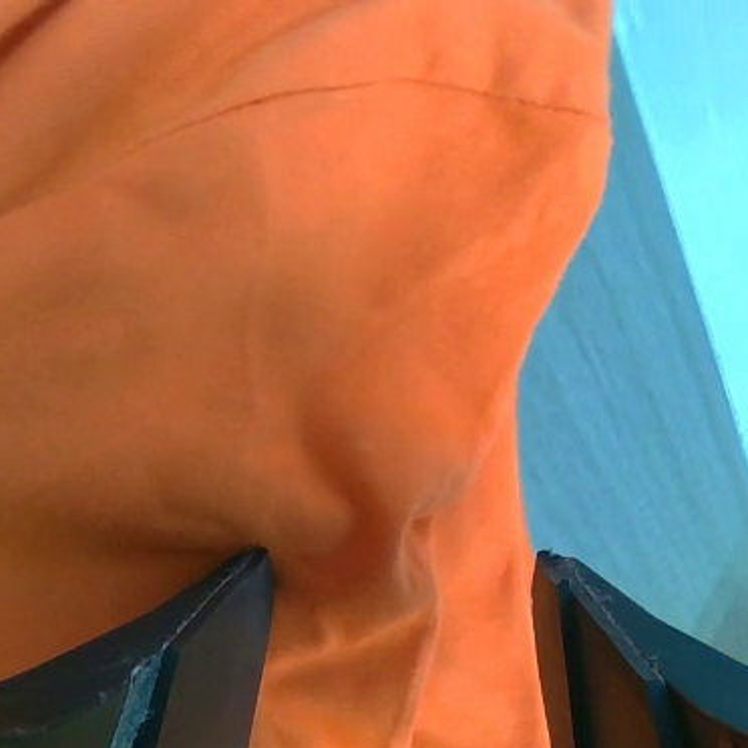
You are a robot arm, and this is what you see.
which way to nudge the arm for the orange cloth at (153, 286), left or right
Answer: left
How much reach is still needed along the approach axis to get level with the orange cloth, in cm?
Answer: 2.1 centimeters
